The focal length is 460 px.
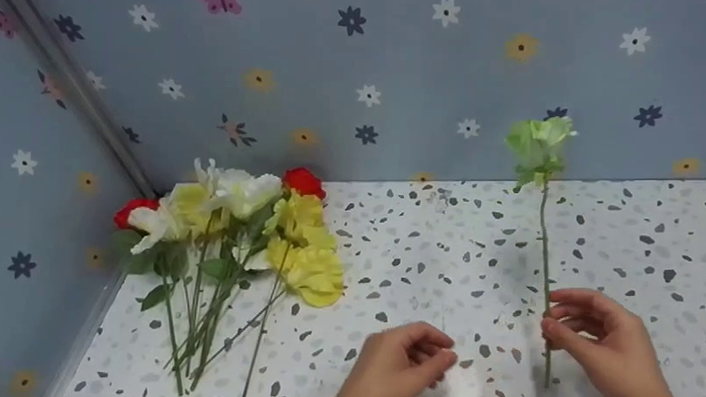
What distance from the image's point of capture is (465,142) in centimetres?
74.6

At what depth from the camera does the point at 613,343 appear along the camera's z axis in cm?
41.5

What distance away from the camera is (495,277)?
2.134ft

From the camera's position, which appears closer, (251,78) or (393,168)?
(251,78)

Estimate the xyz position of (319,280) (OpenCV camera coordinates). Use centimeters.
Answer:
(-4.8, 12.0, 66.9)

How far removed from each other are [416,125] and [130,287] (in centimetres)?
52.1

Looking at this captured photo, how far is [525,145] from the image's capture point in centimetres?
49.2

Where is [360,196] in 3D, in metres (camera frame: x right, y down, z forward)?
(0.014, -0.002, 0.808)

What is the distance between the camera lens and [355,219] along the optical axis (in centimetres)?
77.1

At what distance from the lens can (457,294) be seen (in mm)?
641

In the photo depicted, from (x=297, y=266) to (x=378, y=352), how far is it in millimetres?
259

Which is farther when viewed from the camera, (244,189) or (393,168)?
(393,168)

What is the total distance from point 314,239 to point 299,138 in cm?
18.8

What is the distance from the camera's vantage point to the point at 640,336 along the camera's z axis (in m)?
0.41

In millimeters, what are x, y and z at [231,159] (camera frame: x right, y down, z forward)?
(-212, -67, 837)

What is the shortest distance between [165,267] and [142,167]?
22.5 centimetres

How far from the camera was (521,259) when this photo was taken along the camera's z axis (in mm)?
664

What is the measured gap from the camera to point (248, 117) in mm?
783

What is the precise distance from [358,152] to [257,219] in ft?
0.67

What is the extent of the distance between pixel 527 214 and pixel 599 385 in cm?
35.4
